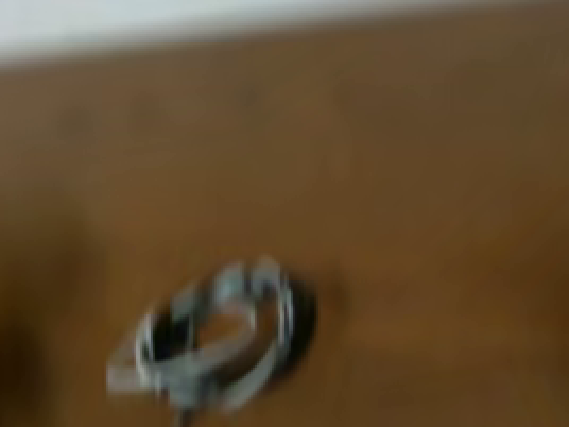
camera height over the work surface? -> ~38.6 centimeters
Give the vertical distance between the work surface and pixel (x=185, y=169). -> ~0.0 centimeters
